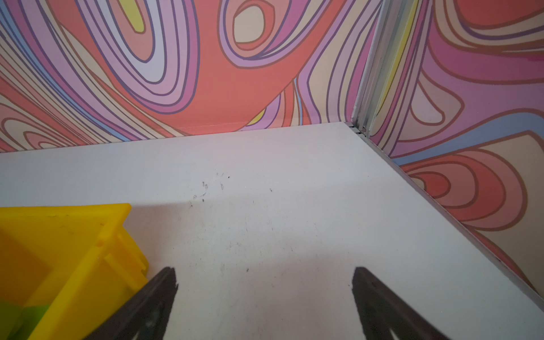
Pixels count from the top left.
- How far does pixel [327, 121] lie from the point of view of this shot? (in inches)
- 18.7 in.
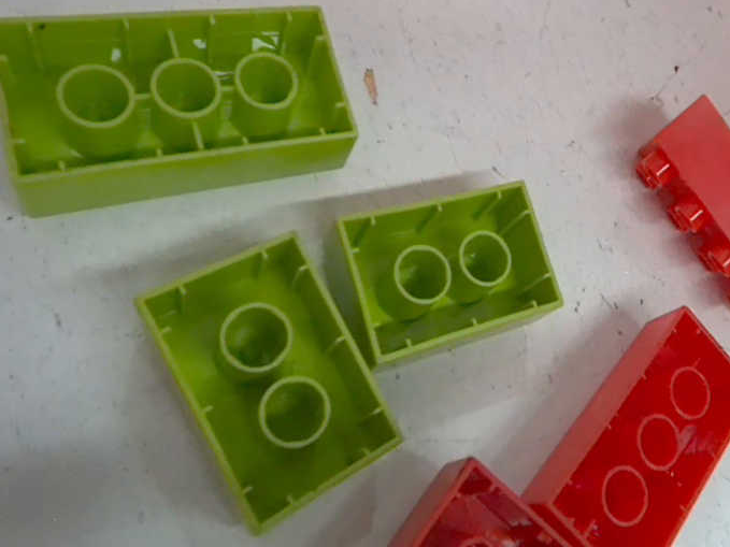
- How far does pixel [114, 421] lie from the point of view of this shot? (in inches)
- 6.8 in.
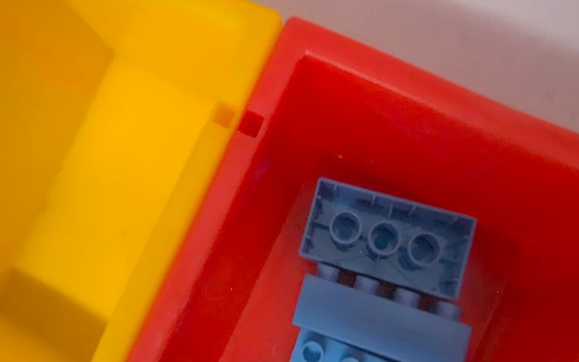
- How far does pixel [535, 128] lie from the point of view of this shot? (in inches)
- 5.0 in.
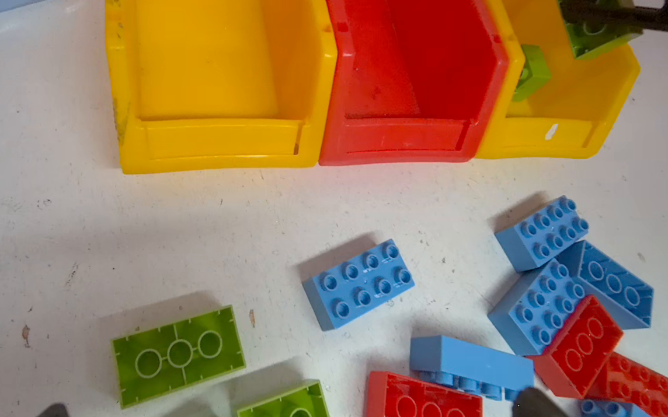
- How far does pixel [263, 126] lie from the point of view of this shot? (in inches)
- 9.0 in.
